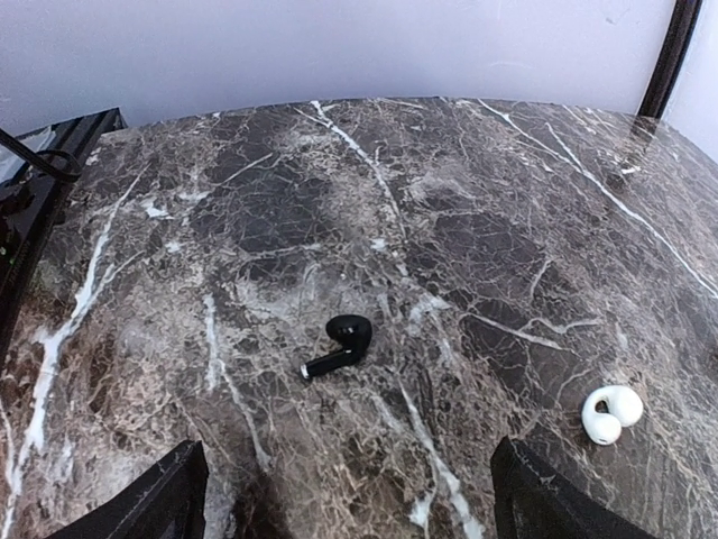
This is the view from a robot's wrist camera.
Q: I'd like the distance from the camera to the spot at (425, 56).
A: 35.3 cm
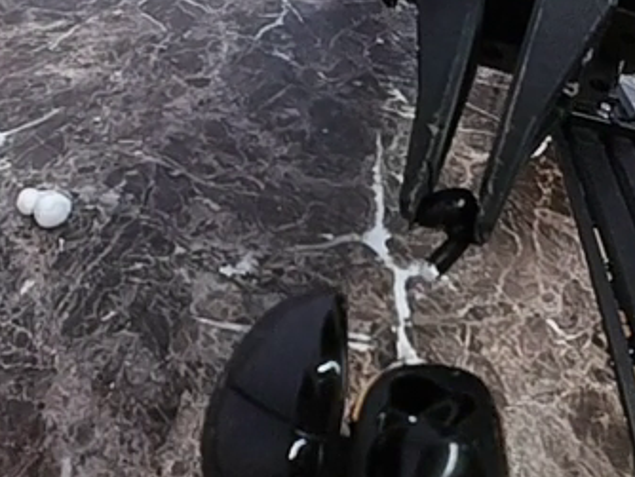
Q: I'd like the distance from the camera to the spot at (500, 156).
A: 16.9 cm
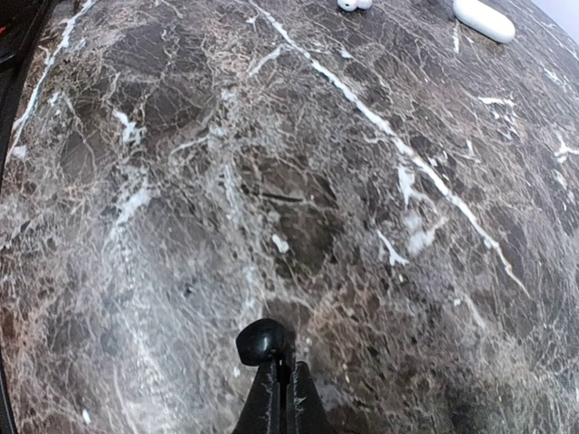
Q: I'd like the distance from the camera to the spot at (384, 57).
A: 17.7 cm
